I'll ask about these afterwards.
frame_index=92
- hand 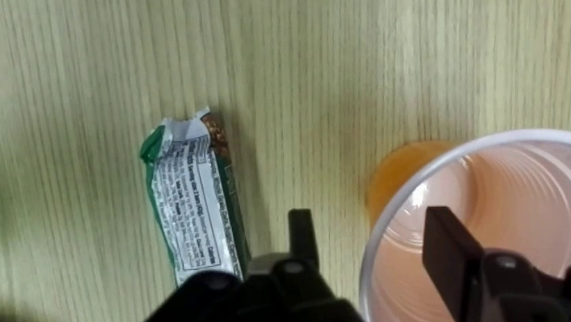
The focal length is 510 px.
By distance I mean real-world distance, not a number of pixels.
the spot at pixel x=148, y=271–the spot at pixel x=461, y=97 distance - 19.2cm
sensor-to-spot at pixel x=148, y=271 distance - 28.1cm
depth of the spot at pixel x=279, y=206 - 27.3cm
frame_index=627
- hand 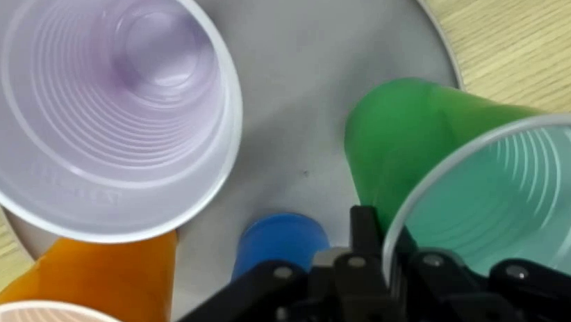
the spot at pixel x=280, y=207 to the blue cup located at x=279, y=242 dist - 3.6cm
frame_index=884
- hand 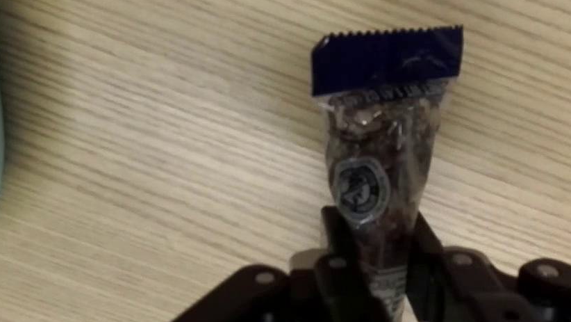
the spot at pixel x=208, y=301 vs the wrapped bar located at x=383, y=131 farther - the wrapped bar located at x=383, y=131
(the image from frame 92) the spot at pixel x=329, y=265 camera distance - 27.7cm
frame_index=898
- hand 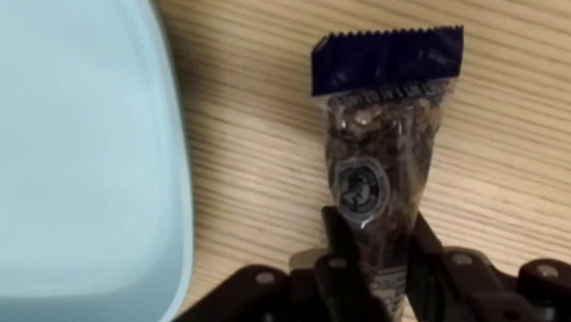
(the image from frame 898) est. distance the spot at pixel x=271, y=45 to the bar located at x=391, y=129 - 6.6cm
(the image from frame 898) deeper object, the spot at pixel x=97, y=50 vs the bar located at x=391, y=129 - the spot at pixel x=97, y=50
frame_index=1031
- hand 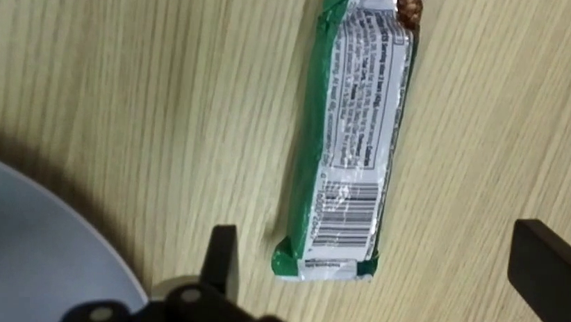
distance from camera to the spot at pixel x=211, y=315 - 10.7cm
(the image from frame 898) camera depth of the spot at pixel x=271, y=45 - 18.7cm
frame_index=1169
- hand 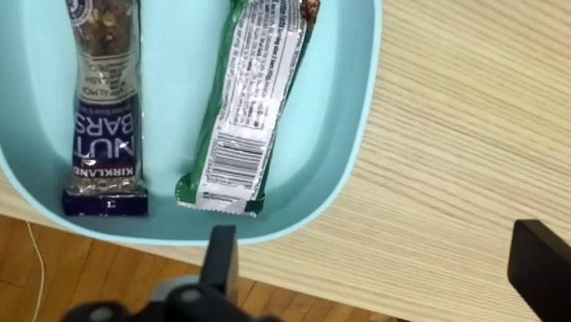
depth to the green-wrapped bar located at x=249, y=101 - 26.7cm
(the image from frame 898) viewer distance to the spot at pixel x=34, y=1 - 18.5cm
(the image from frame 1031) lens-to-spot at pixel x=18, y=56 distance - 20.8cm
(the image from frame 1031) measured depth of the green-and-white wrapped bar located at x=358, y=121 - 21.1cm
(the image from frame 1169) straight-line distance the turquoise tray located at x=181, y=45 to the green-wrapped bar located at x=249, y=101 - 4.5cm
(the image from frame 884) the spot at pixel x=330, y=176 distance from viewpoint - 14.9cm
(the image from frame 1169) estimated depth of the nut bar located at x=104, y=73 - 24.4cm
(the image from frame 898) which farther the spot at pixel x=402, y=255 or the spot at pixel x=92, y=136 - the spot at pixel x=92, y=136
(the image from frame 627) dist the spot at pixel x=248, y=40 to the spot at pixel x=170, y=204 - 12.1cm
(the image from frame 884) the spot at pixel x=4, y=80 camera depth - 19.6cm
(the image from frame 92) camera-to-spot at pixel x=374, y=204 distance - 25.3cm
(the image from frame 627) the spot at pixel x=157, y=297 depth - 23.4cm
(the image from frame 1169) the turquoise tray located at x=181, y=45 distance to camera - 26.4cm
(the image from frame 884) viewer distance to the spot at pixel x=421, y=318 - 13.8cm
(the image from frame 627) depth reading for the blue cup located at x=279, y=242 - 27.8cm
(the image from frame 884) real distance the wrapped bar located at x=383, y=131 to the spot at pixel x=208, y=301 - 6.7cm
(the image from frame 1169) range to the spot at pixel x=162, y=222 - 30.0cm
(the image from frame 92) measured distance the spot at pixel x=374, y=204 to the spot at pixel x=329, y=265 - 4.7cm
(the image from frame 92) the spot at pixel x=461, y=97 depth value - 26.2cm
